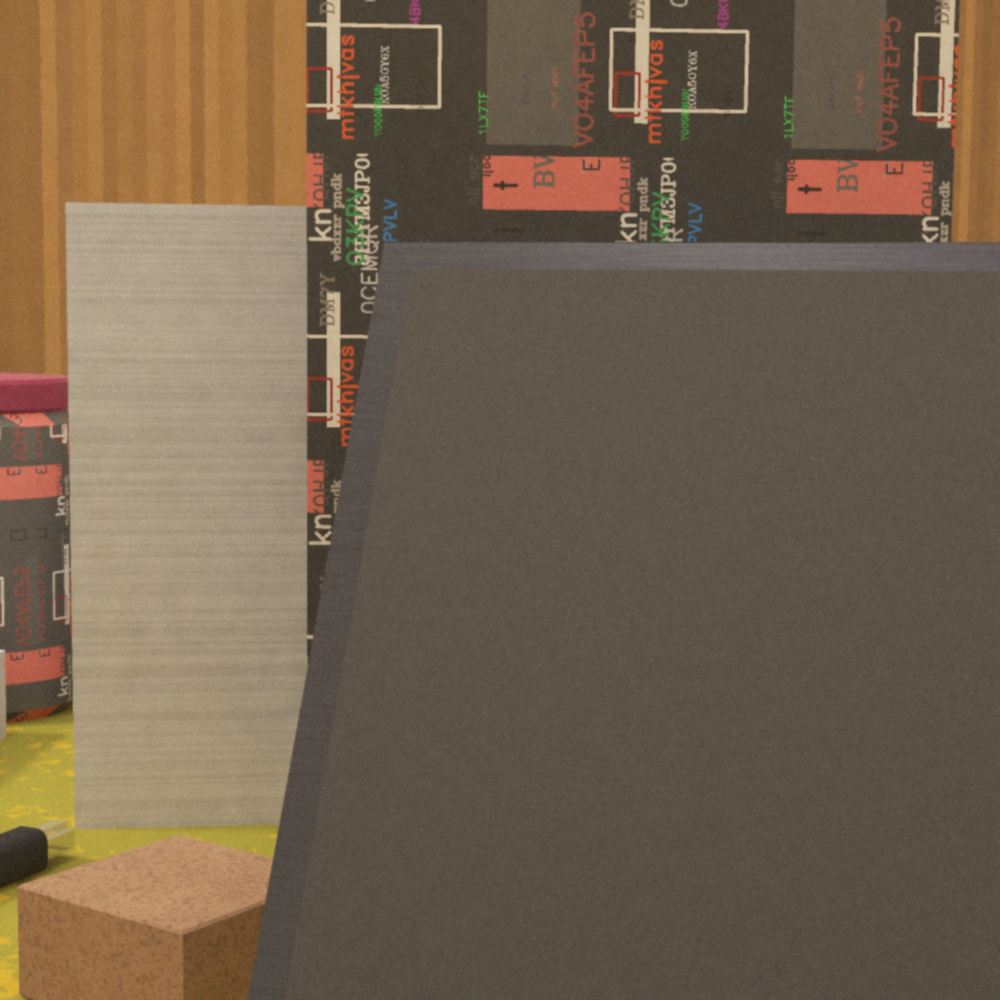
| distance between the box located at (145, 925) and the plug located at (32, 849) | 14.5 centimetres |
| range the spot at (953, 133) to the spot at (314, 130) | 19.8 centimetres |
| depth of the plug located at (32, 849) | 60.3 centimetres |
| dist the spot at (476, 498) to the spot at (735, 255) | 8.9 centimetres |
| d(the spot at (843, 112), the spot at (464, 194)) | 12.0 centimetres |
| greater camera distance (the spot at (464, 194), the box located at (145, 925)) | the spot at (464, 194) |
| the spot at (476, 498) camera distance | 45.3 centimetres |
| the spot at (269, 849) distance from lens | 63.9 centimetres |
